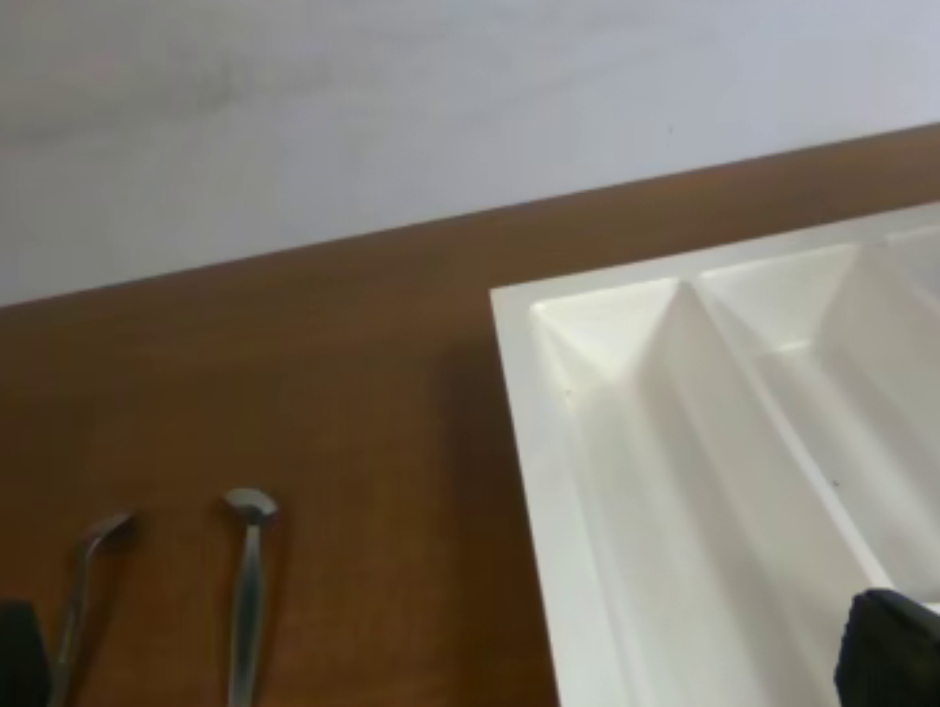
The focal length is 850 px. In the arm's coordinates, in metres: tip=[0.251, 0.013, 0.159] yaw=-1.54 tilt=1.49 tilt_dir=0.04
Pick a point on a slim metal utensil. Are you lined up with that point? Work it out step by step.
Slim metal utensil: pixel (253, 505)
Spot straight below the gripper: below the image
Offset right in the image ≈ -0.124 m
Offset up in the image ≈ 0.230 m
Image right, in the arm's axes = (cos(yaw), sin(yaw)) = (cos(-1.54), sin(-1.54)) = (0.031, -1.000)
Image up, in the arm's axes = (-sin(yaw), cos(yaw)) = (1.000, 0.031)
Move = offset right × image right + offset up × image up = -0.124 × (0.031, -1.000) + 0.230 × (1.000, 0.031) = (0.226, 0.131) m
Target = tip + move = (0.251, 0.013) + (0.226, 0.131) = (0.477, 0.144) m
Length of the move = √(0.226² + 0.131²) = 0.261 m
Lined up (within 0.02 m)? 0.261 ≥ 0.02, so no
